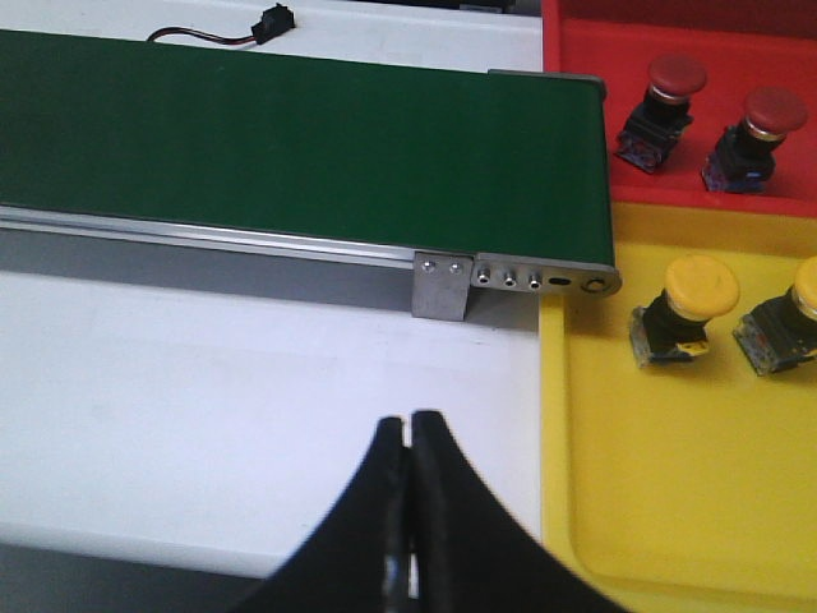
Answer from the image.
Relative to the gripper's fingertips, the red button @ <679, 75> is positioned 17.3 centimeters right, 5.8 centimeters up and 33.7 centimeters forward.
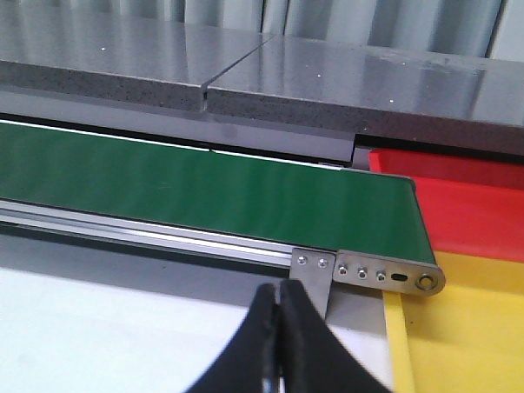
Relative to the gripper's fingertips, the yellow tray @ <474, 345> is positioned 15.2 centimeters right, 15.7 centimeters down and 18.1 centimeters forward.
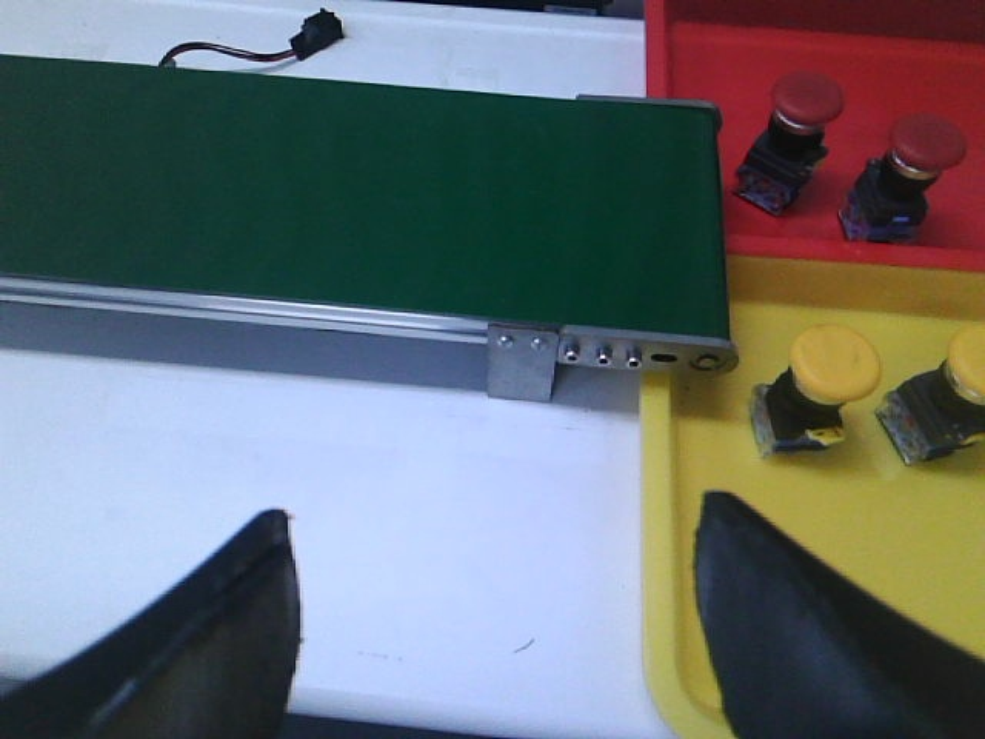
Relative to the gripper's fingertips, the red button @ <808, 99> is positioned 16.6 centimeters right, 5.4 centimeters up and 33.3 centimeters forward.
